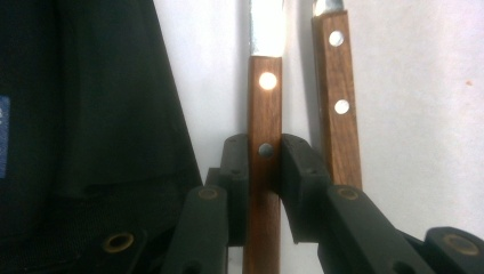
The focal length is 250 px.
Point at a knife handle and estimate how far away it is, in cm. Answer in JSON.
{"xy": [331, 47], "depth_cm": 9.8}
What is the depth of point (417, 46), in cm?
11.5
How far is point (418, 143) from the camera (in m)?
0.121
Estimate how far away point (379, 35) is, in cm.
11.3
